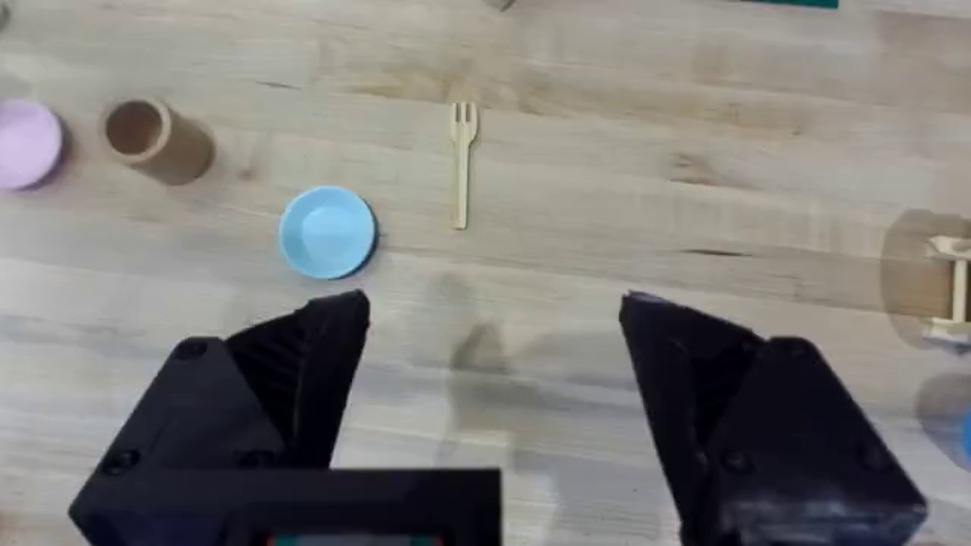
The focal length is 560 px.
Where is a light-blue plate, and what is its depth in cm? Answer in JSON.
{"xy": [328, 232], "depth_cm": 46.3}
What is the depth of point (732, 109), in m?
0.481
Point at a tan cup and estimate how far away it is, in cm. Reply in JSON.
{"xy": [149, 137], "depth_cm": 45.8}
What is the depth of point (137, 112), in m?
0.438
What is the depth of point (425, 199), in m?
0.472
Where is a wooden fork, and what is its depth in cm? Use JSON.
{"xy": [461, 181], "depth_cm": 47.0}
